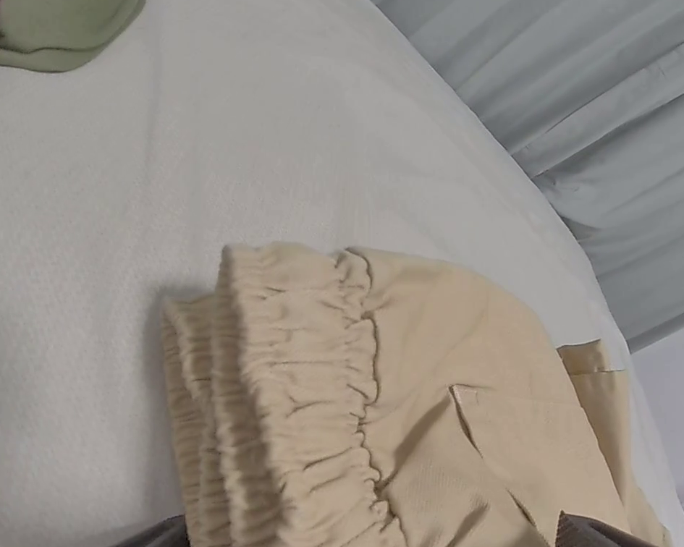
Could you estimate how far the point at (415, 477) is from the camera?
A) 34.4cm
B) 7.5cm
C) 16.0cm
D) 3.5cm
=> B
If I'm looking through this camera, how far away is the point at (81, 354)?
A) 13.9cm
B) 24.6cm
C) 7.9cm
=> C
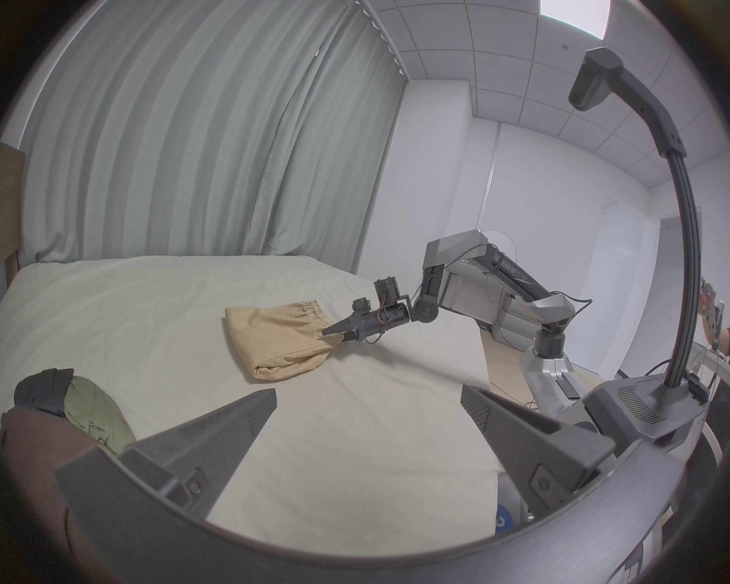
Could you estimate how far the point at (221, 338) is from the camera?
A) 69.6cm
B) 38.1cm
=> B
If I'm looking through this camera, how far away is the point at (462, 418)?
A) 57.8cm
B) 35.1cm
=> B
